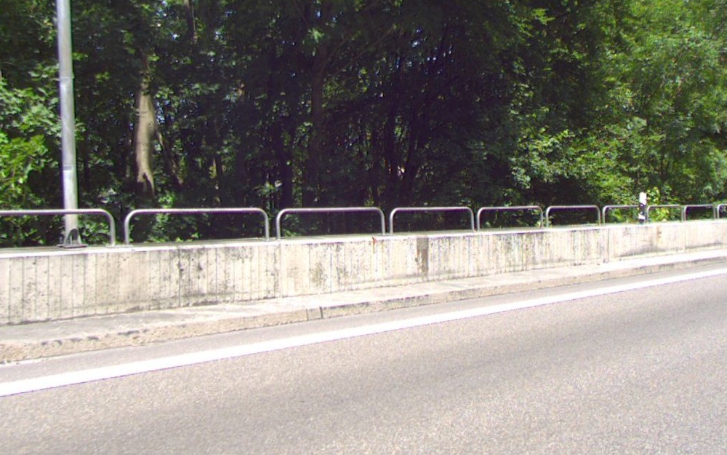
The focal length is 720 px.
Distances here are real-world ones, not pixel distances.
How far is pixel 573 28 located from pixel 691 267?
10.4m

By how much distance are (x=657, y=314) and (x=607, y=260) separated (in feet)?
19.4

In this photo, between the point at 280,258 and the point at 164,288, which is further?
the point at 280,258

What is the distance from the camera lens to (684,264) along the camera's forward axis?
15.7m

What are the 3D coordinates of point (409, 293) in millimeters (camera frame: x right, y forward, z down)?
(598, 9810, 841)

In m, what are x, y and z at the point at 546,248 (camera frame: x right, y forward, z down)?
(3.28, 13.41, 0.35)

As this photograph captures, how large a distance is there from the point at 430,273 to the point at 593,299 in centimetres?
232

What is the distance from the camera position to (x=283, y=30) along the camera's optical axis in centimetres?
1838

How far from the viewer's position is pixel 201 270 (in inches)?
327

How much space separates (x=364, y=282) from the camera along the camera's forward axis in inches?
401

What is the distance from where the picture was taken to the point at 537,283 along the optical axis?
38.9ft

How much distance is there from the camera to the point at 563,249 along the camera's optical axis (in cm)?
1380

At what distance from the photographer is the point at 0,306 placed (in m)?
6.73

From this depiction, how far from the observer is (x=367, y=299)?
9224 mm

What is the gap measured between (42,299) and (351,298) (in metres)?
3.71

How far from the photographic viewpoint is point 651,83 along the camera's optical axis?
1036 inches

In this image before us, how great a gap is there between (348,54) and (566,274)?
822 cm

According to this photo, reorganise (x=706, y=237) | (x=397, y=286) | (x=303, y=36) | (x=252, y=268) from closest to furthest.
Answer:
(x=252, y=268) < (x=397, y=286) < (x=303, y=36) < (x=706, y=237)

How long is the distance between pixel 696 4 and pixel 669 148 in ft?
17.3

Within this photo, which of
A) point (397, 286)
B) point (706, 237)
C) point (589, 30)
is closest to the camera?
point (397, 286)

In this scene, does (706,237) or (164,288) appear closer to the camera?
(164,288)

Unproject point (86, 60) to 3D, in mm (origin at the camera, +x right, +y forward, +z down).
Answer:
(-4703, 11814, -2730)

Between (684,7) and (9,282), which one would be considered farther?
(684,7)
